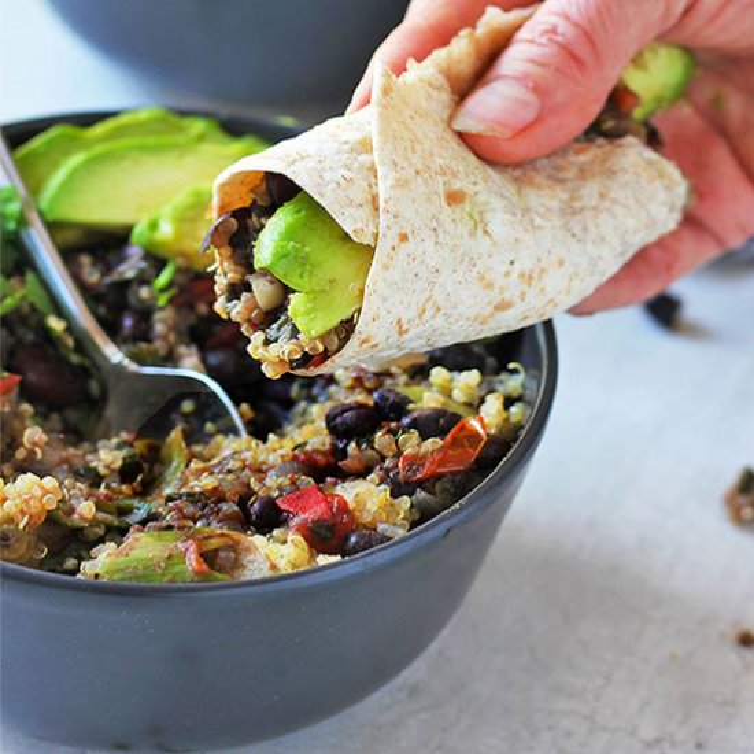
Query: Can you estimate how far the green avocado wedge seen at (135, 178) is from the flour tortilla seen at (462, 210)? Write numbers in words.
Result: Thirteen centimetres
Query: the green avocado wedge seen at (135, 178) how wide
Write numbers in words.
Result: Two centimetres
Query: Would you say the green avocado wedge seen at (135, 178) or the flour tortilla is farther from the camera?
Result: The green avocado wedge
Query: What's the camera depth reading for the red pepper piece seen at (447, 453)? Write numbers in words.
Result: Forty-one centimetres
